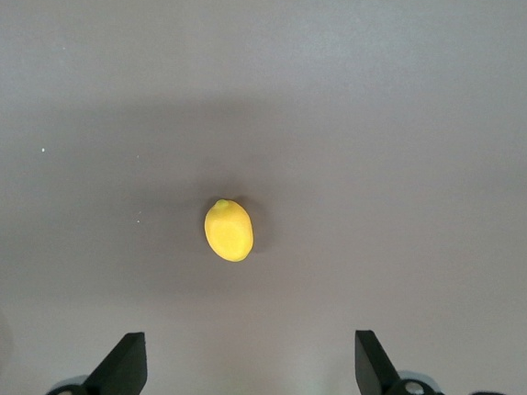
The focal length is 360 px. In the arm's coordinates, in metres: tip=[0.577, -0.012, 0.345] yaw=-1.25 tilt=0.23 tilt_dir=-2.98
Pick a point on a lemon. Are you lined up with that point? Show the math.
Lemon: pixel (228, 222)
Spot straight below the gripper: (272, 166)
Gap right in the picture ≈ -0.058 m
Gap up in the picture ≈ -0.063 m
Picture right, in the arm's axes = (cos(yaw), sin(yaw)) = (cos(-1.25), sin(-1.25)) = (0.315, -0.949)
Picture up, in the arm's axes = (-sin(yaw), cos(yaw)) = (0.949, 0.315)
Move = gap right · picture right + gap up · picture up = -0.058 · (0.315, -0.949) + (-0.063) · (0.949, 0.315) = (-0.078, 0.035) m
Goal = tip + move = (0.577, -0.012) + (-0.078, 0.035) = (0.499, 0.023) m
Length of the move = √((-0.078)² + 0.035²) = 0.085 m
Lined up (within 0.02 m)? 0.085 ≥ 0.02, so no
